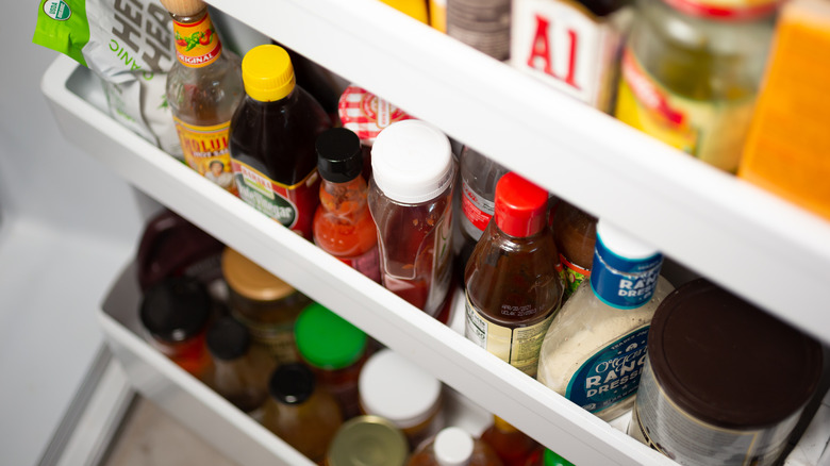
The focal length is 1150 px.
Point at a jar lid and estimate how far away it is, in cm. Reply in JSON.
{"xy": [729, 358], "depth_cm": 69.7}
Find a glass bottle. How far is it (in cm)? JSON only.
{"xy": [514, 277], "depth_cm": 75.7}
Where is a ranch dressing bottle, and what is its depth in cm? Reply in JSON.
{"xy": [606, 326], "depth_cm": 74.8}
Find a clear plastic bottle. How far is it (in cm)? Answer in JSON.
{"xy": [414, 214], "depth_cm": 79.0}
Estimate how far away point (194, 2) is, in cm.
77.3
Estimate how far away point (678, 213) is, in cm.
57.7
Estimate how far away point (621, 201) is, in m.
0.593
